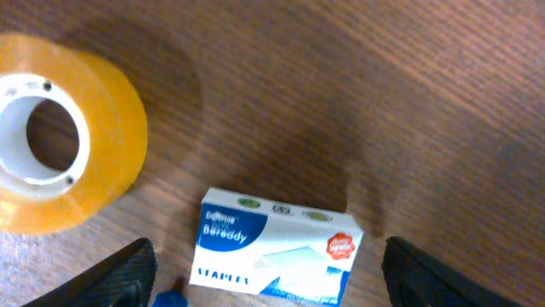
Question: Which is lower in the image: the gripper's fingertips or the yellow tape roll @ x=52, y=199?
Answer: The gripper's fingertips.

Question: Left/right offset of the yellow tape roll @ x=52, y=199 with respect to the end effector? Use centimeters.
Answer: 6.3 cm left.

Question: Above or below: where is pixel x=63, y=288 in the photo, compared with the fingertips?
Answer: Below.

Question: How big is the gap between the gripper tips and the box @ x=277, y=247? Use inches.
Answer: Around 0.4 in.

